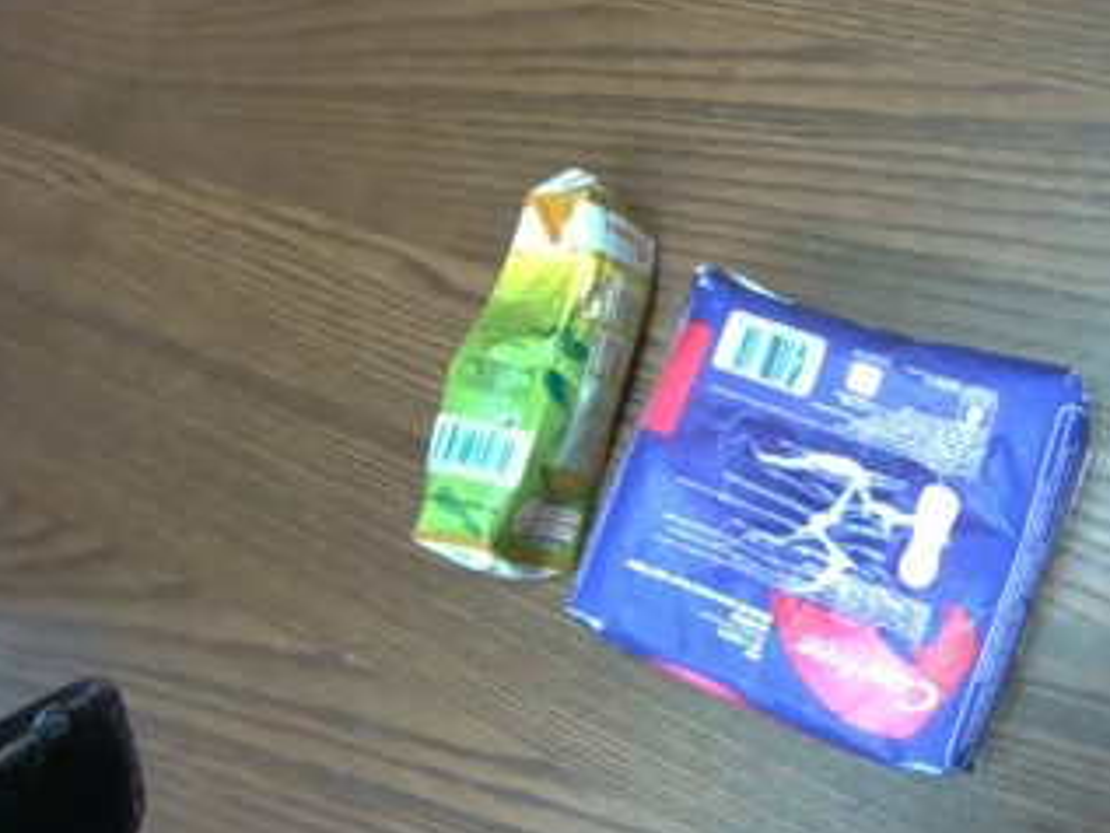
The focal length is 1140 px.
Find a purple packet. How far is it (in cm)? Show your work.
Position in the image: (856, 456)
Opposite edges: (633, 437), (1033, 588)
Size in the image = √((1033 - 633)² + (588 - 437)²) = 428 px
Physical size ≈ 12.6 cm
Depth = focal length · physical size / size in the image = 1140 · 12.6 / 428 = 33.6 cm
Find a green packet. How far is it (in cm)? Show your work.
Position in the image: (537, 372)
Opposite edges: (485, 572), (591, 176)
Size in the image = √((591 - 485)² + (572 - 176)²) = 410 px
Physical size ≈ 14.0 cm
Depth = focal length · physical size / size in the image = 1140 · 14.0 / 410 = 38.9 cm
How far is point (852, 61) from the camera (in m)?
0.428
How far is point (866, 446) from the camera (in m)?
0.332
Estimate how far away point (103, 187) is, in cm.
54.0
